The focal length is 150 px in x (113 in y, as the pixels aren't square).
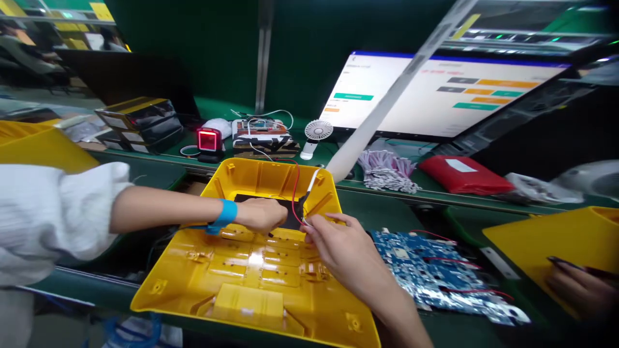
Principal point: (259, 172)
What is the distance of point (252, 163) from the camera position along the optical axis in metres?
0.350

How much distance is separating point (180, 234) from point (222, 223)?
25.7 cm

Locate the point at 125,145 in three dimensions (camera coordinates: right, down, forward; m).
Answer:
(-0.495, -0.133, 0.562)

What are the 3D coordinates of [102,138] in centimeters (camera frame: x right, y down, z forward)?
(-56.4, -16.2, 54.7)

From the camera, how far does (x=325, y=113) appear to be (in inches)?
22.23

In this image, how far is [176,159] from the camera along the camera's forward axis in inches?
22.37

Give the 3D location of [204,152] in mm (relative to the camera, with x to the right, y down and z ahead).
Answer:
(-209, -98, 578)

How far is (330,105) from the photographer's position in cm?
53.9

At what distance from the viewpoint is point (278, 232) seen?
37.5cm

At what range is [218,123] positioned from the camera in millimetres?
668

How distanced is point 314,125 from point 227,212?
1.576 feet

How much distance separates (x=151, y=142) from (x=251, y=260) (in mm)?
578

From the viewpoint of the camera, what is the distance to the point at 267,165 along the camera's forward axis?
35.0cm

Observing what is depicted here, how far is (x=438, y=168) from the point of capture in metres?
0.533

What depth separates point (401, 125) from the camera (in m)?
0.593
